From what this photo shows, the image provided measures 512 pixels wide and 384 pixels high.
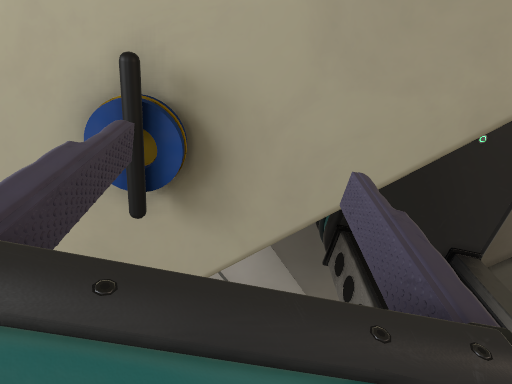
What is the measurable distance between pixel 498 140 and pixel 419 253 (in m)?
0.93

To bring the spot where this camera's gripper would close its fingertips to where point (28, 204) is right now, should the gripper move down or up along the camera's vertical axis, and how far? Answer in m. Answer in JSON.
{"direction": "down", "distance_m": 0.019}

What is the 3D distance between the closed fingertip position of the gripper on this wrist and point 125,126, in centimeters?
6.9

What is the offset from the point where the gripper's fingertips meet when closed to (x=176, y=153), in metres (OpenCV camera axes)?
(-0.074, -0.024, 0.152)

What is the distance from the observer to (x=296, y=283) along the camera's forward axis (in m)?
1.41

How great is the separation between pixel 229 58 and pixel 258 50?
0.03 meters

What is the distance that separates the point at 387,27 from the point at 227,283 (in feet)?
1.12

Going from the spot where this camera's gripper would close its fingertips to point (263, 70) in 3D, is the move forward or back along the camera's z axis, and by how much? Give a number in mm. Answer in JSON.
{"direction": "forward", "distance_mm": 144}

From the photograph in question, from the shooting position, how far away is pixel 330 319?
7.6 cm

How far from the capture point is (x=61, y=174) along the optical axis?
0.414 feet

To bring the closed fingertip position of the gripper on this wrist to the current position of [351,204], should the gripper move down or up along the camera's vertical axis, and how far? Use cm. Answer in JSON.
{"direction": "down", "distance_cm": 2.3}

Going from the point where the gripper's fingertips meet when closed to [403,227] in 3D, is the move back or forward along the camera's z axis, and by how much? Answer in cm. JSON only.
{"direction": "back", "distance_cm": 5.6}

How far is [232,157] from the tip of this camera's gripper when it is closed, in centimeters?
18.6

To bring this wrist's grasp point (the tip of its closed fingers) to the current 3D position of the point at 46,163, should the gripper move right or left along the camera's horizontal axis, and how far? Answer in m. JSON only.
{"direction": "left", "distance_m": 0.071}

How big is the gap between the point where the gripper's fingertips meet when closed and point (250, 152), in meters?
0.18

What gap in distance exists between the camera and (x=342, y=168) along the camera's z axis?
39.8 cm

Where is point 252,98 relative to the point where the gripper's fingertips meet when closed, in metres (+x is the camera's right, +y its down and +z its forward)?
(0.004, -0.082, 0.156)

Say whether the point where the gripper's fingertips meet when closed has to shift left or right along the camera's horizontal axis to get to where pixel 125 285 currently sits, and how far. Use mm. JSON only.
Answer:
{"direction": "left", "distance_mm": 19}

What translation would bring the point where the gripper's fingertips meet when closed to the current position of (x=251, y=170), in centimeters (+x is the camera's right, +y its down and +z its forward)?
(0.3, -0.9, 19.1)

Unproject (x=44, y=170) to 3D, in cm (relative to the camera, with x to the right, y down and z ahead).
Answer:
(-7.6, -0.8, 12.4)
